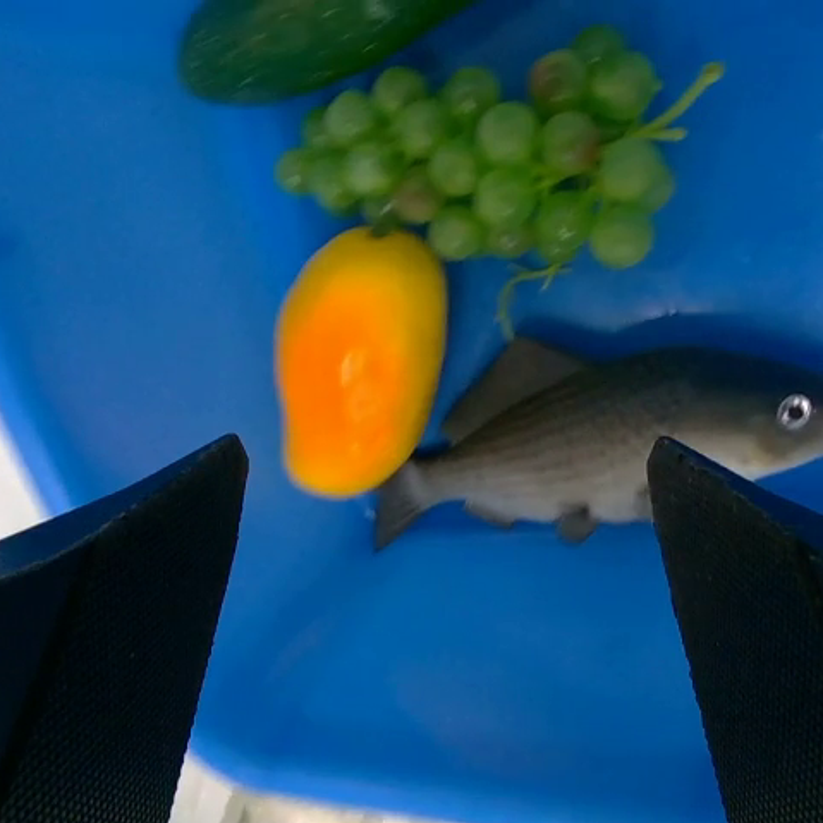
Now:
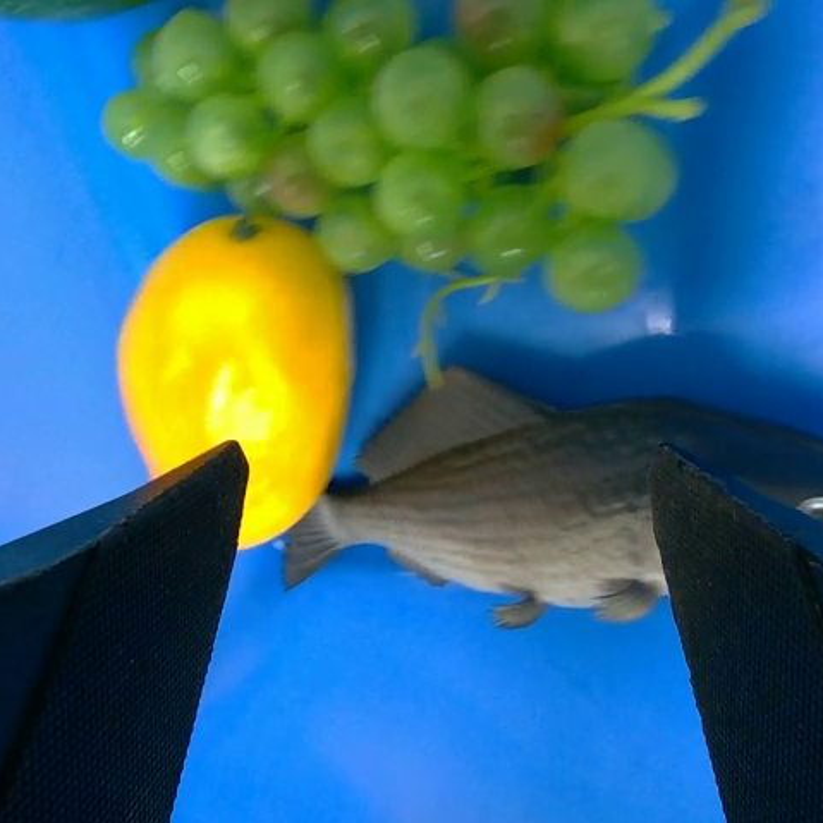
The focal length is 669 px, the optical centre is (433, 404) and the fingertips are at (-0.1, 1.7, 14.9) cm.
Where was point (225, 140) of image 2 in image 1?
[371, 168]
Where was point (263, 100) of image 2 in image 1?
[396, 145]
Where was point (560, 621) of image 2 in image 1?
[607, 540]
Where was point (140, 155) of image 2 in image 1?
[302, 188]
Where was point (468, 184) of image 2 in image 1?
[535, 194]
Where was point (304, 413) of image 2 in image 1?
[405, 384]
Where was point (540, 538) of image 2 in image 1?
[591, 454]
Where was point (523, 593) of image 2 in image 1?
[578, 507]
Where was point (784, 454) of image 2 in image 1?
[770, 375]
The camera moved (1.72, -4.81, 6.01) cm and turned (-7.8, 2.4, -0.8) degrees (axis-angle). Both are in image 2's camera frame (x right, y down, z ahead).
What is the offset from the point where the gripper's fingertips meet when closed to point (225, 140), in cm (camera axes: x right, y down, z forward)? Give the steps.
Match in image 1: (371, 168)
Lens distortion: small
Corrected for the turn = (371, 168) rotated by (7.8, -2.4, 0.8) degrees = (342, 57)
Shift in x = 342 − 225 = 117 px
Pixels from centre = 342 − 433 = -91 px
Depth = (focal length × move right − pixels from centre × move ahead) ÷ shift = (669 × 1.72 − (-91) × 6.01) ÷ 117 = (1150.68 − (-546.91)) ÷ 117 = 1697.59 ÷ 117 = 14.5 cm
Right of the camera = (x − centre x) × depth ÷ focal length = (225 − 433) × 14.5 ÷ 669 = -4.5 cm
Down from the camera = (y − centre y) × depth ÷ focal length = (140 − 404) × 14.5 ÷ 669 = -5.7 cm
From the fingertips = (right, down, depth) − fingertips = (-4.5, -5.7, 14.5) − (-0.1, 1.7, 14.9) = (-4.4, -7.4, -0.4) cm
Is that point where the fingertips would close? no
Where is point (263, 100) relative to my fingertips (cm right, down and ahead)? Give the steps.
Match in image 1: (396, 145)
Lens distortion: small
Corrected for the turn = (396, 145) rotated by (7.8, -2.4, 0.8) degrees = (369, 32)
Shift in x = 369 − 263 = 106 px
Pixels from centre = 369 − 433 = -64 px
Depth = (focal length × move right − pixels from centre × move ahead) ÷ shift = (669 × 1.72 − (-64) × 6.01) ÷ 106 = (1150.68 − (-384.64)) ÷ 106 = 1535.32 ÷ 106 = 14.5 cm
Right of the camera = (x − centre x) × depth ÷ focal length = (263 − 433) × 14.5 ÷ 669 = -3.7 cm
Down from the camera = (y − centre y) × depth ÷ focal length = (100 − 404) × 14.5 ÷ 669 = -6.6 cm
From the fingertips = (right, down, depth) − fingertips = (-3.7, -6.6, 14.5) − (-0.1, 1.7, 14.9) = (-3.6, -8.3, -0.4) cm
Is that point where the fingertips would close? no
